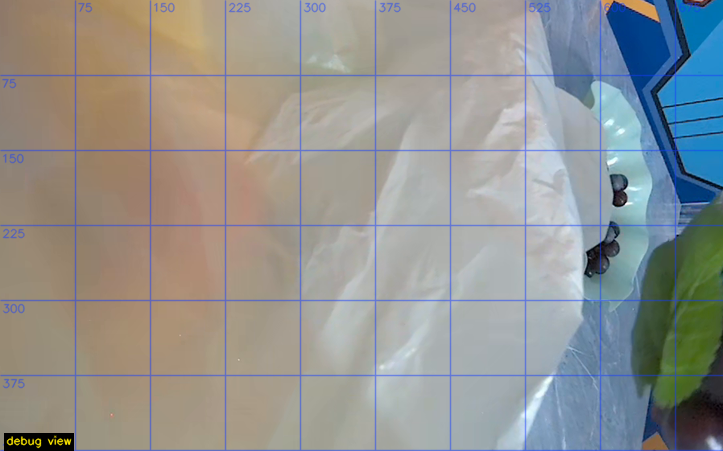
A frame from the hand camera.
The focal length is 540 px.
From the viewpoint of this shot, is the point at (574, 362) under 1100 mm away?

Yes.

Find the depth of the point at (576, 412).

622 mm.

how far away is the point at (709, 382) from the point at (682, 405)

10 mm.

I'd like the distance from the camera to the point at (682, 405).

146 mm.

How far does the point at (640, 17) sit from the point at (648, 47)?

54 mm.

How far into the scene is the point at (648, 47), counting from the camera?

737 mm.

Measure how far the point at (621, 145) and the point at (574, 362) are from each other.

253 mm.

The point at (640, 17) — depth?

703 mm.

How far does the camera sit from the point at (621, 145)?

618 mm.

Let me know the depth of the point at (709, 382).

143 mm.

